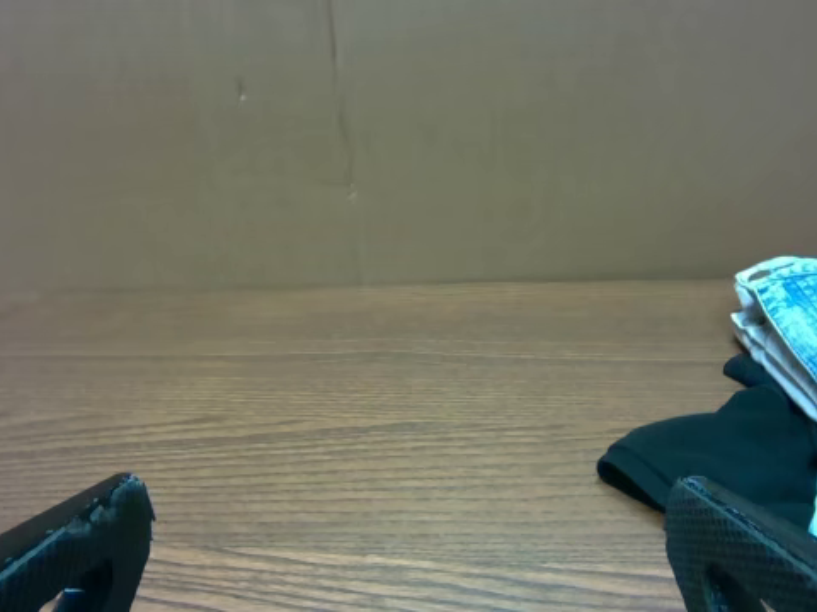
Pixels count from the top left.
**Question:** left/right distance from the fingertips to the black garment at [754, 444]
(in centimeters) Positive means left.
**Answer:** -21.6

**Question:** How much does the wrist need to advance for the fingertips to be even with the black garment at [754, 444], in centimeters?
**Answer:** 20.4

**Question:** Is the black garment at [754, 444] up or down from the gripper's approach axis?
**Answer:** down

